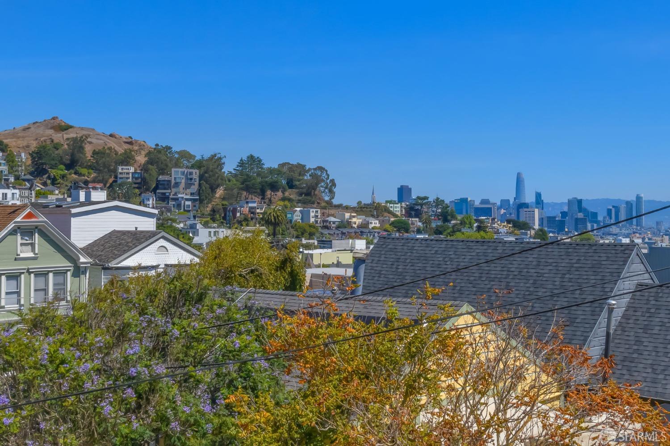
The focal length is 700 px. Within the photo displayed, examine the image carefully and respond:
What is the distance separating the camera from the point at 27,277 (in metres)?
30.4

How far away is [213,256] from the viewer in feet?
116

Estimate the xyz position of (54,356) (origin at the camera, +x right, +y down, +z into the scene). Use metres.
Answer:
(-4.49, 2.14, 11.27)

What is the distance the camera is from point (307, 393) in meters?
10.6

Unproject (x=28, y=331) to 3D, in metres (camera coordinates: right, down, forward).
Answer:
(-5.48, 1.94, 12.60)

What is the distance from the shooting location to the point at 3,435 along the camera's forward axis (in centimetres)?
1048

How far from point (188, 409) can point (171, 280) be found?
3.80 metres

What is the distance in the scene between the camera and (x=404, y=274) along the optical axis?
78.2 ft

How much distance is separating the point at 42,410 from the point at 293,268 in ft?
90.8

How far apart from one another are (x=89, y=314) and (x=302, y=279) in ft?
85.2

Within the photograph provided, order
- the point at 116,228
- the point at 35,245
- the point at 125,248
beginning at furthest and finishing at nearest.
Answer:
the point at 116,228 → the point at 125,248 → the point at 35,245

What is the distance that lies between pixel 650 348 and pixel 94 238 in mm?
33722

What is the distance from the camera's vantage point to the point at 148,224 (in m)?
48.2

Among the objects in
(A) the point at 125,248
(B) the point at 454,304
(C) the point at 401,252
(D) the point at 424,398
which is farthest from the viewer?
(A) the point at 125,248

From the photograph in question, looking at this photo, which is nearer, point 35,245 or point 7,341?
point 7,341

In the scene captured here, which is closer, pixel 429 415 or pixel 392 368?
pixel 392 368

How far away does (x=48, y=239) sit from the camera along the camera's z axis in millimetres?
31266

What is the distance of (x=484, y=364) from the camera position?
32.3ft

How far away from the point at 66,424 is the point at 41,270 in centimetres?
2154

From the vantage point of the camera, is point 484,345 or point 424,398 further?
point 424,398

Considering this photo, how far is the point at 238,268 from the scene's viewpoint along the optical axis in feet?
113

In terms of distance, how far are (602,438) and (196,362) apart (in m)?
7.40

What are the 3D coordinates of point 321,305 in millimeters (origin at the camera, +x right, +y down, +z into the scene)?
(-252, 1520, 13008)
